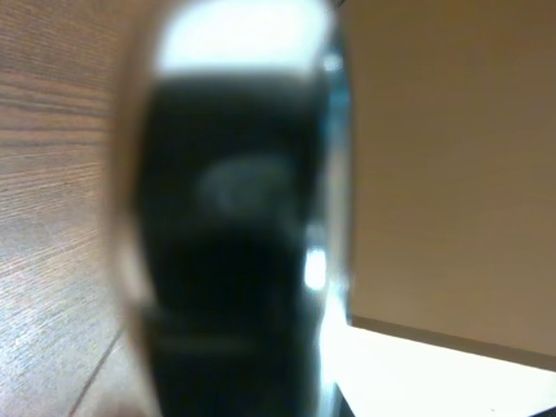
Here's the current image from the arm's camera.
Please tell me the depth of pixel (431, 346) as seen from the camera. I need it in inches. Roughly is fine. 34 inches
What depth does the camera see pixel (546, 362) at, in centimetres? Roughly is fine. 79 centimetres
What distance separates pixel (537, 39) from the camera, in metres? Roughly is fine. 0.72 metres
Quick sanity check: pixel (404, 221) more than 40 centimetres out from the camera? Yes
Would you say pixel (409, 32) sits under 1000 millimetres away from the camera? Yes
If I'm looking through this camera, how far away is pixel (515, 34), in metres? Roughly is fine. 0.73 metres
